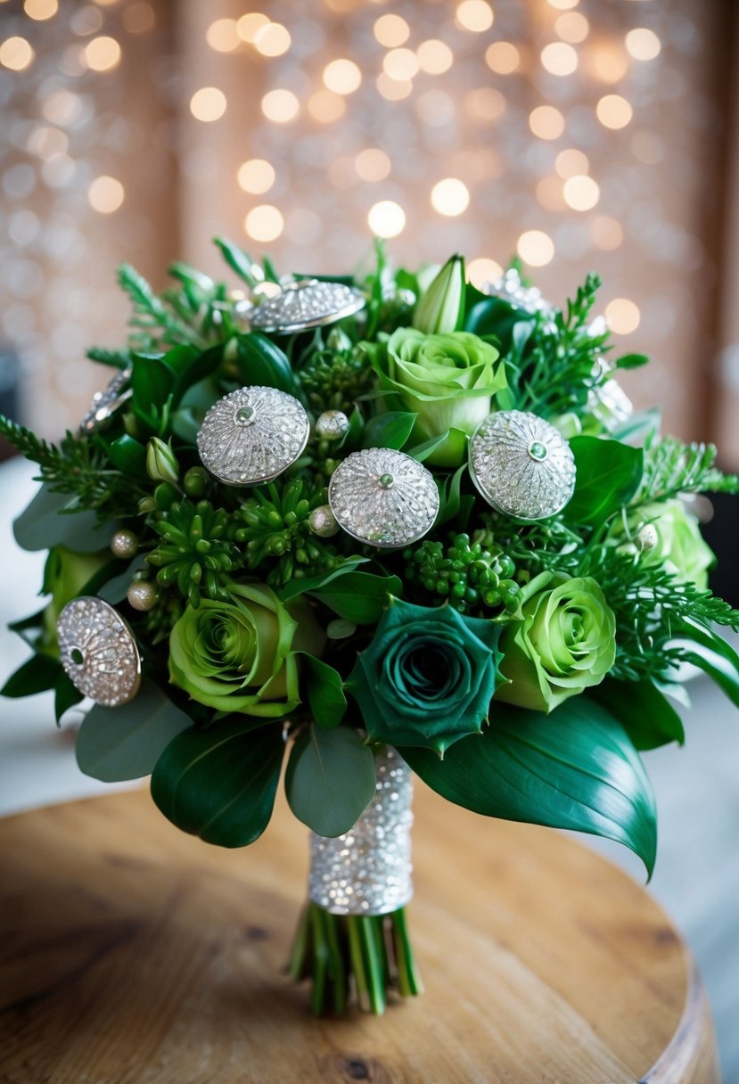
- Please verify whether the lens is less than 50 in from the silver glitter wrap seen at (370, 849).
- yes
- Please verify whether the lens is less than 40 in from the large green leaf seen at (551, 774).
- yes
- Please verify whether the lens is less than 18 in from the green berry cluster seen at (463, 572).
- no
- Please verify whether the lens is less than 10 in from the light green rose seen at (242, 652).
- no
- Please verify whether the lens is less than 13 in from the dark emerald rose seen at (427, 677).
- no
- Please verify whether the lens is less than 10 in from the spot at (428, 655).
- no
